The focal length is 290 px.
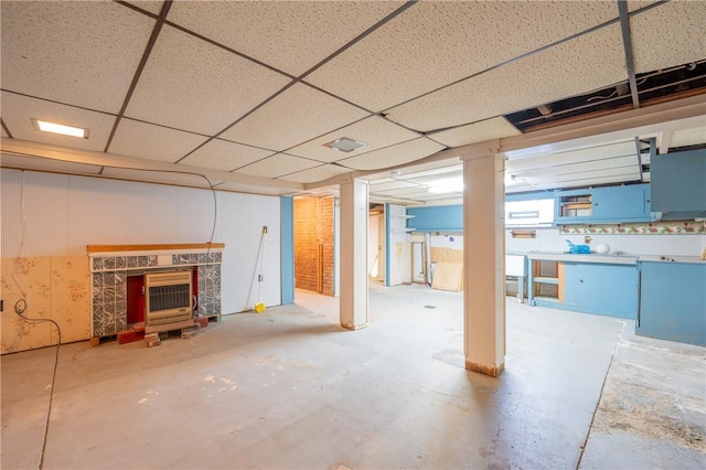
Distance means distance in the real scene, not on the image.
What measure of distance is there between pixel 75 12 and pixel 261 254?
4.52 m

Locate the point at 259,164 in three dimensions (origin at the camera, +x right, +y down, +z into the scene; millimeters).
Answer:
(-1145, -861, 3586)

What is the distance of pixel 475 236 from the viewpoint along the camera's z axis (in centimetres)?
285

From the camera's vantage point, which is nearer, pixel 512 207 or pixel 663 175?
pixel 663 175

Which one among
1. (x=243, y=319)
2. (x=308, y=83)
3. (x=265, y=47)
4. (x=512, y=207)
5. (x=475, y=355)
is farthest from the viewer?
(x=512, y=207)

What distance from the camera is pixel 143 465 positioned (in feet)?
5.56

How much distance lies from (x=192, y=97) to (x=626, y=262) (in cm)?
615

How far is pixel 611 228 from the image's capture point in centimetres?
539

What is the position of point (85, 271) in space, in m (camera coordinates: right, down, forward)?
(-3.42, 0.47, 3.73)

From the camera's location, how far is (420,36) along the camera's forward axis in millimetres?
1279

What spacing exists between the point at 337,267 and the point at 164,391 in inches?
167

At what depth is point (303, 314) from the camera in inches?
197

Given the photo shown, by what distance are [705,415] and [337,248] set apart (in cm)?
532

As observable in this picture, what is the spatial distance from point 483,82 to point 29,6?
2.04 m

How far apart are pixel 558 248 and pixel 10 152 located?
816cm

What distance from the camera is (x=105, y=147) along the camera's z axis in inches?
115

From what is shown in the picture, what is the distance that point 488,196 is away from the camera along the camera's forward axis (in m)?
2.78

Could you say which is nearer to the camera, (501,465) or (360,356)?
(501,465)

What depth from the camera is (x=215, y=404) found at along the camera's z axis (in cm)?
232

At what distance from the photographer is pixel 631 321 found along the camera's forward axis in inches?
180

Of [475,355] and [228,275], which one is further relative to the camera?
[228,275]

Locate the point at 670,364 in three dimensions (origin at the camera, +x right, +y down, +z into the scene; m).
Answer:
(3.36, 1.37, 3.09)

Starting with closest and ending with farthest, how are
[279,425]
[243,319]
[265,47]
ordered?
[265,47], [279,425], [243,319]
